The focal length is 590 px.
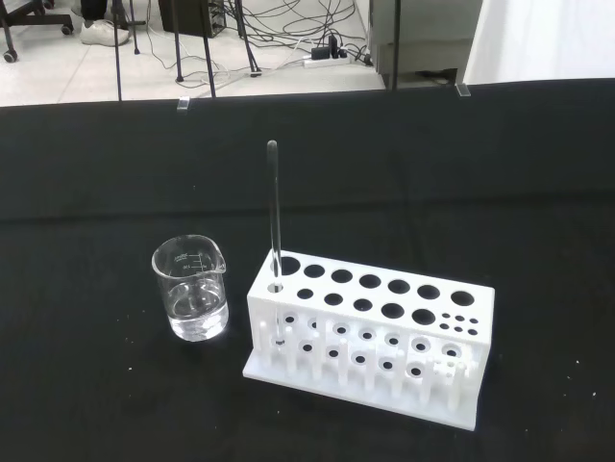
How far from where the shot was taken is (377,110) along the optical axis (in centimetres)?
100.7

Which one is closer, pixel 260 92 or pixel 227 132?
pixel 227 132

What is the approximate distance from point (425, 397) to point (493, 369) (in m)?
0.087

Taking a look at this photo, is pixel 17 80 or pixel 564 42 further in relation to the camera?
pixel 17 80

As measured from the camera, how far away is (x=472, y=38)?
7.605 ft

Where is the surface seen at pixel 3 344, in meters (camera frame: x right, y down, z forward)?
(-0.332, 0.121, 0.641)

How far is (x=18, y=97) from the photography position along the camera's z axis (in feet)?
8.665

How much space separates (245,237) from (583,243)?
0.425 m

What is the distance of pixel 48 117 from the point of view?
3.329 ft

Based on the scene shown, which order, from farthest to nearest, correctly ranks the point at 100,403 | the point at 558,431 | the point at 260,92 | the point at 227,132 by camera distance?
the point at 260,92 > the point at 227,132 > the point at 100,403 > the point at 558,431

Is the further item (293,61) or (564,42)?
(293,61)

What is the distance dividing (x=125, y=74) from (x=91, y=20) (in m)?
0.528

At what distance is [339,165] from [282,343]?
0.348 metres

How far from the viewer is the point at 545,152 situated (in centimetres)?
89.3

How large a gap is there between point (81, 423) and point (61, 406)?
0.031 m

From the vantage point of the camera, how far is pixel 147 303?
0.680 m

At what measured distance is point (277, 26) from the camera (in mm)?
3135

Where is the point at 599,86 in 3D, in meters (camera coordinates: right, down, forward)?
(0.510, -0.258, 1.047)

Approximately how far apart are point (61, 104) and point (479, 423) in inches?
34.45

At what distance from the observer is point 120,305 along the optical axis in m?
0.679

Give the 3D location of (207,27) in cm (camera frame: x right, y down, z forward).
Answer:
(-49.5, -98.1, 283.3)

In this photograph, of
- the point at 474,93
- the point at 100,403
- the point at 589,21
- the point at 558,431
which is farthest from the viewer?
the point at 589,21

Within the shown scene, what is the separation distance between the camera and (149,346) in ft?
2.078
